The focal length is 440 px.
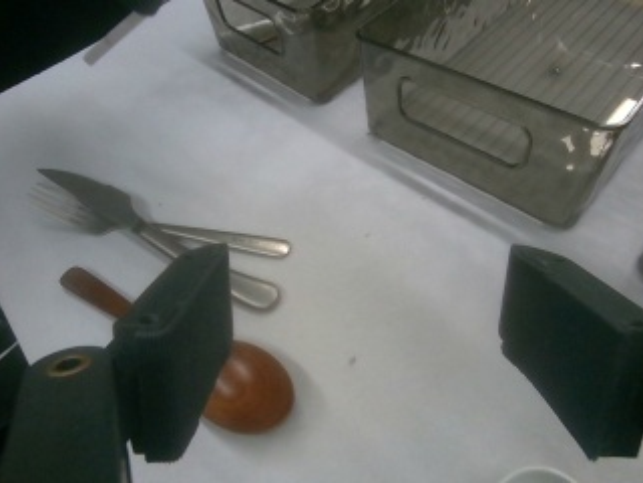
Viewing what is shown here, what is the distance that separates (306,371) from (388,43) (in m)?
0.207

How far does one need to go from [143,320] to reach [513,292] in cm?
7.5

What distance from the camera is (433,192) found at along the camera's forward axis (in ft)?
0.909

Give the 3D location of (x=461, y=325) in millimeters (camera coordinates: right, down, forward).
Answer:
(72, 43, 225)

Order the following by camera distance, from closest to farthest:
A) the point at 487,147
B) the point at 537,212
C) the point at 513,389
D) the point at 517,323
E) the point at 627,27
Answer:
the point at 517,323
the point at 513,389
the point at 537,212
the point at 487,147
the point at 627,27

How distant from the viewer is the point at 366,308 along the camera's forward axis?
239mm

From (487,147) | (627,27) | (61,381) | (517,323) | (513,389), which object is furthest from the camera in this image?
(627,27)

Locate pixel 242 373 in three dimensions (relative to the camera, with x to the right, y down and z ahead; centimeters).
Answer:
(-3.7, 6.2, 20.7)

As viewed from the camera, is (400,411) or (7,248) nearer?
(400,411)

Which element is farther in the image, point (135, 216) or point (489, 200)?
point (135, 216)

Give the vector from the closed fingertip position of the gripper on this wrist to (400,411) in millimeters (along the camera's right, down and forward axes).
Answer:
(27, 74, 94)

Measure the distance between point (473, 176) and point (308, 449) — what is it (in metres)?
0.179

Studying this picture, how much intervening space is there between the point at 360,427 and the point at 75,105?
0.378m

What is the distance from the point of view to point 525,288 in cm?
9.0

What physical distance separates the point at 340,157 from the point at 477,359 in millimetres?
163

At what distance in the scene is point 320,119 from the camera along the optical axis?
0.335 metres

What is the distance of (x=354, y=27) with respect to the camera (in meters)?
0.318

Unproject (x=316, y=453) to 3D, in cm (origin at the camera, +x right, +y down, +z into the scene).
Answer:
(-0.2, 9.8, 20.2)

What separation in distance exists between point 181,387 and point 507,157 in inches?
10.15

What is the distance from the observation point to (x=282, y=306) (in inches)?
9.79

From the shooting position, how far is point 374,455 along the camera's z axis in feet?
0.647

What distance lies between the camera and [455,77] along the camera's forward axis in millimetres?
221

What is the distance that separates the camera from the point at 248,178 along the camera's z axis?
12.29 inches

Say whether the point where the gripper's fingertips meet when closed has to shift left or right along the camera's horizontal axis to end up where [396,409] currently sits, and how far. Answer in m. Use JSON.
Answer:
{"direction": "right", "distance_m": 0.026}

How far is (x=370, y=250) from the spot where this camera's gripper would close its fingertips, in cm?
14.9

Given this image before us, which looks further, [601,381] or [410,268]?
[410,268]

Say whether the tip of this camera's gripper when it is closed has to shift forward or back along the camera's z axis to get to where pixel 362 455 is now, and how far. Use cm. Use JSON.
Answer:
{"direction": "forward", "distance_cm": 8.6}
